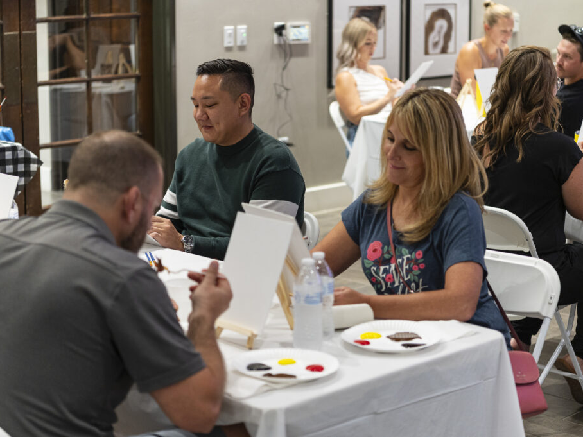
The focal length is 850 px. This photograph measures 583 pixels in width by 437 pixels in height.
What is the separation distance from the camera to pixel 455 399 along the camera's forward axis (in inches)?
73.6

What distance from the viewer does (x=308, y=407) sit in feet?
5.21

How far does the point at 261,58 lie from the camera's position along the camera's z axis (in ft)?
19.3

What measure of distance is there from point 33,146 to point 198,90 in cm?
245

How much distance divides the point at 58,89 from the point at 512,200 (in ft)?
10.2

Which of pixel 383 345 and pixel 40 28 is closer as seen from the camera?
pixel 383 345

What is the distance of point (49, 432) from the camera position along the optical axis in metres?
1.48

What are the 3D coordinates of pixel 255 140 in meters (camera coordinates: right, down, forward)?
(-0.12, -0.27, 2.91)

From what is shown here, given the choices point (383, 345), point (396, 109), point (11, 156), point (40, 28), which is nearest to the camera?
point (383, 345)

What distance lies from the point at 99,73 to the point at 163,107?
0.47 meters

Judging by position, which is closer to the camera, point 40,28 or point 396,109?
point 396,109

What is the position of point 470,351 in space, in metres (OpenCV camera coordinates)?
(0.39, 0.29, 1.86)

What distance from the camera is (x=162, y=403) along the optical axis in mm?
1479

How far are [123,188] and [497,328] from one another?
42.0 inches

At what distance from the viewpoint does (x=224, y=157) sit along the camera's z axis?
294cm

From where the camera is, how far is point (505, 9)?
620 cm

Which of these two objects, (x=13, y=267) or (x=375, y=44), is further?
(x=375, y=44)

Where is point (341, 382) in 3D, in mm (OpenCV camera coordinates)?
(97, 321, 1662)

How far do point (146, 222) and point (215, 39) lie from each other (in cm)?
423

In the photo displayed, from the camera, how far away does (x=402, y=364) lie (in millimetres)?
1752

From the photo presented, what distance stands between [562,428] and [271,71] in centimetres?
363

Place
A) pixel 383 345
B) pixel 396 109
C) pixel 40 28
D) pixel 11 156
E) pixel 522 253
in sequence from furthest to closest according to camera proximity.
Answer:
pixel 40 28 > pixel 11 156 > pixel 522 253 > pixel 396 109 > pixel 383 345

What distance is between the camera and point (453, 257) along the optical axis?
2.08 m
